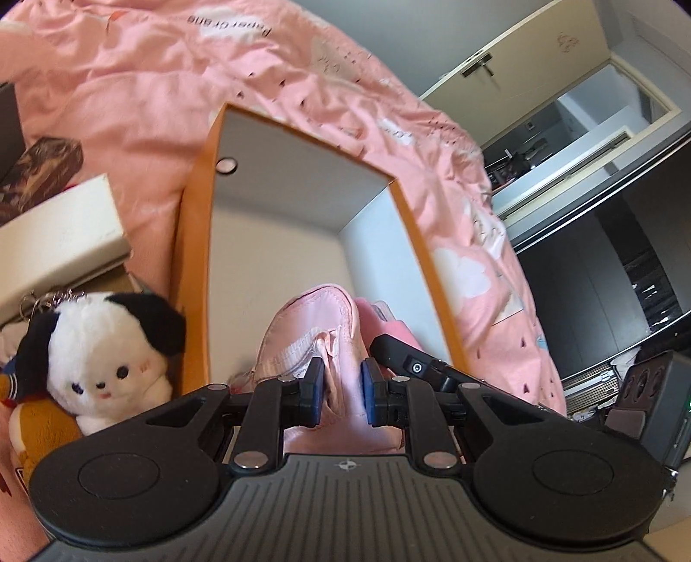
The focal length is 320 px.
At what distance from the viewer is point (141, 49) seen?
272 millimetres

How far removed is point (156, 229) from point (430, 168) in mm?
794

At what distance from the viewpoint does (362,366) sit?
13.2cm

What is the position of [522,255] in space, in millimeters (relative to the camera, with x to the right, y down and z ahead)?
(1221, -232, 1987)

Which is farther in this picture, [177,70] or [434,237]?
[434,237]

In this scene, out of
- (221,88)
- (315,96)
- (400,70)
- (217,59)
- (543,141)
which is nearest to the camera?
(221,88)

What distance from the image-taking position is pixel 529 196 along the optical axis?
2.987 m

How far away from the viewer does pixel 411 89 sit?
6.156ft

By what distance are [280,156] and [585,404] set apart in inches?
89.32

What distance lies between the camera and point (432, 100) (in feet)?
6.224

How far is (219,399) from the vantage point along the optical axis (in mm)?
84

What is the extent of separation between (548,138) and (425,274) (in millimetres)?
5298

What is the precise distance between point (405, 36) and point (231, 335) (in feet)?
6.900

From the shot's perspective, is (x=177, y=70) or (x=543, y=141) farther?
(x=543, y=141)

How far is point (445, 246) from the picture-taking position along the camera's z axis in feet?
1.530

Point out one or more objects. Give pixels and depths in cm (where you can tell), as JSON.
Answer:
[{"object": "pale pink zipped pouch", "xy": [311, 315]}, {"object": "orange box", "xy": [197, 242], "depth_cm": 17.4}, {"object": "brown patterned box", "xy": [39, 168]}, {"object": "white plush dog", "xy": [108, 350], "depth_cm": 12.3}, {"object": "white carton", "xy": [61, 233]}]

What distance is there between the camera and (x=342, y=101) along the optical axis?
0.636 meters

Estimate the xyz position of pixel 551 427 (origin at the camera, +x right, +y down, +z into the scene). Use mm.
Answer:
(51, 34, 63)
